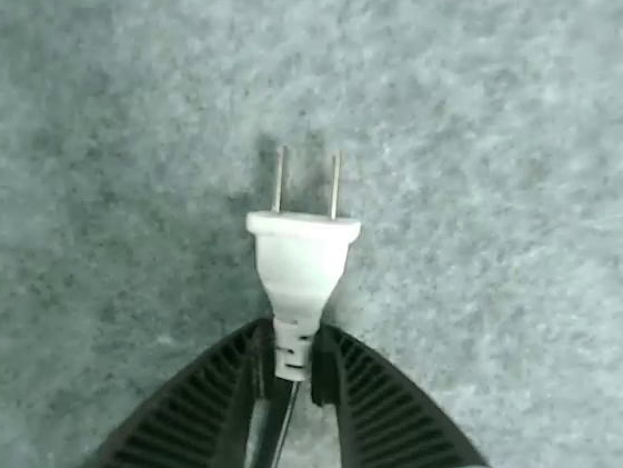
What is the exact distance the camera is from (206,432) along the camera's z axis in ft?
0.298

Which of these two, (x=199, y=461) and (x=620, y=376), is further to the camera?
(x=620, y=376)

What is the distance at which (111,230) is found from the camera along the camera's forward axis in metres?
0.153

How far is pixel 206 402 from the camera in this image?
0.096 meters

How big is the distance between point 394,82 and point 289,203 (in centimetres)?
4.4

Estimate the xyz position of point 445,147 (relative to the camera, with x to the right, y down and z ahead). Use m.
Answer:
(0.036, -0.023, 0.132)

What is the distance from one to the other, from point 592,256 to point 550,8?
64mm

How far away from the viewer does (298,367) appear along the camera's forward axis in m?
0.127

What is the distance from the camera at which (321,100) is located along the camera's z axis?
13.7 centimetres

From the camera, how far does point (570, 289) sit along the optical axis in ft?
0.432

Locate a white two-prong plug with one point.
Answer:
(300, 256)

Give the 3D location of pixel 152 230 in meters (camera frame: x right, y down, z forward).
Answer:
(-0.047, -0.001, 0.151)

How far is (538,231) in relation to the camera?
0.431 ft

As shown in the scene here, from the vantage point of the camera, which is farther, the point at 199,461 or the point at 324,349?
the point at 324,349

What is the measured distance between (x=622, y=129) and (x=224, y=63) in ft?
0.346

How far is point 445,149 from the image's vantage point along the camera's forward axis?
13.2 cm

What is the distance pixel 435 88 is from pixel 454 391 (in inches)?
3.31

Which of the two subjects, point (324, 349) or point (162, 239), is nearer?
point (324, 349)

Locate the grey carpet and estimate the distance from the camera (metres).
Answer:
(534, 127), 0.128 metres
